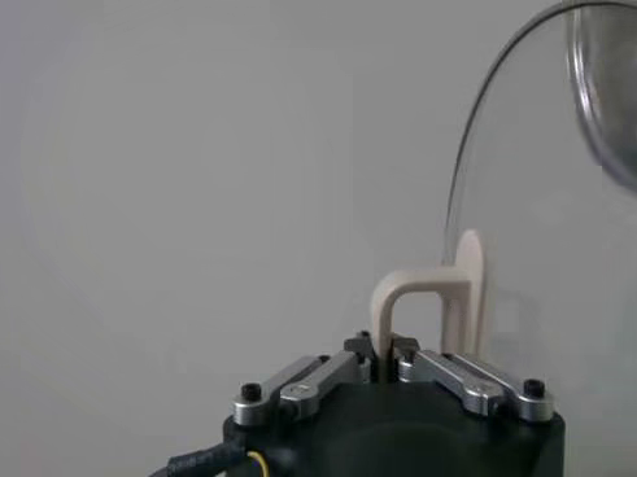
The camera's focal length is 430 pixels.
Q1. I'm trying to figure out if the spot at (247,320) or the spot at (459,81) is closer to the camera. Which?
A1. the spot at (459,81)

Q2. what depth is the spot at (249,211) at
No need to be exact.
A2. around 23 inches

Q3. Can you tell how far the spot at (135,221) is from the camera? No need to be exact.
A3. around 24 inches

